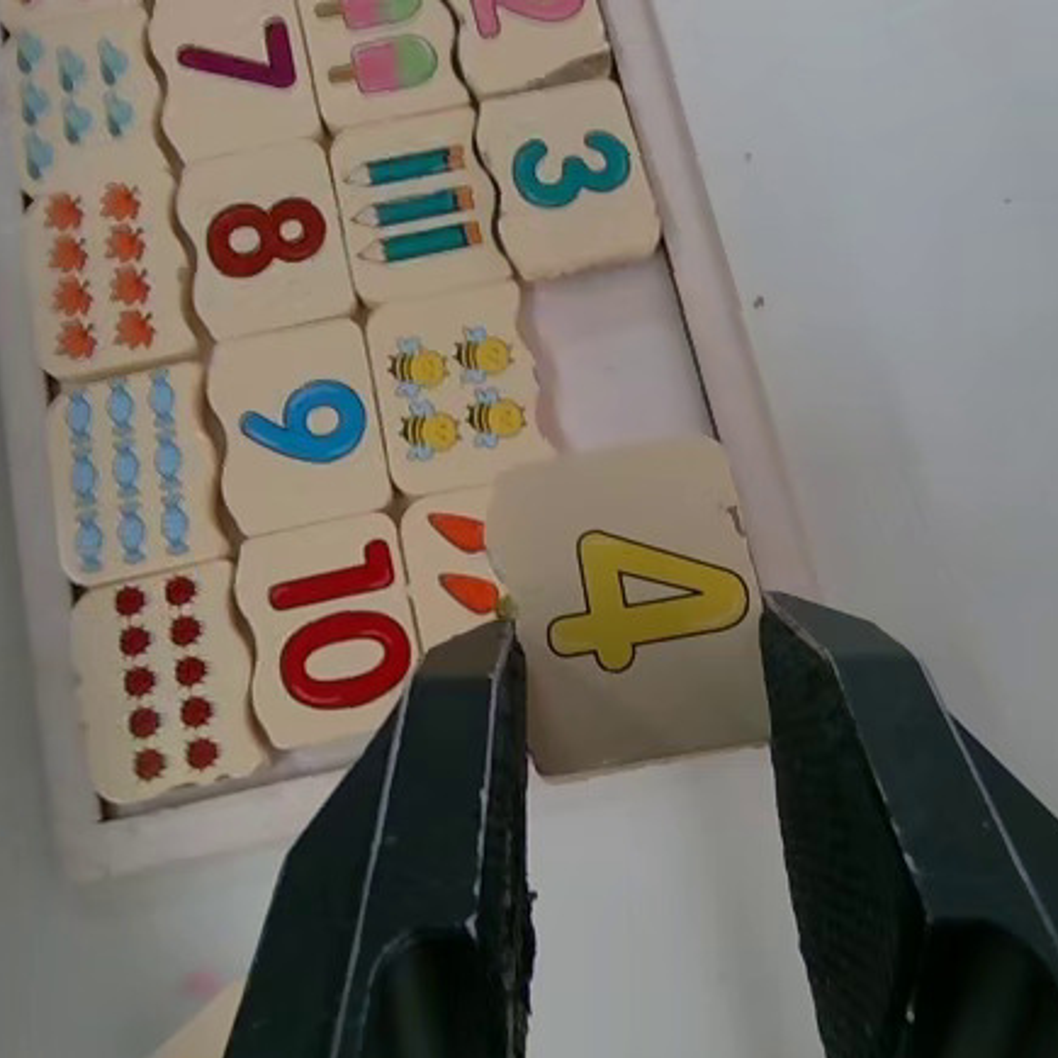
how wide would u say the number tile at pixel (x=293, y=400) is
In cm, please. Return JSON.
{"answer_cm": 2.6}

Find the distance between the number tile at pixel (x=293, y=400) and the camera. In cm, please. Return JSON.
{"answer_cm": 16.3}

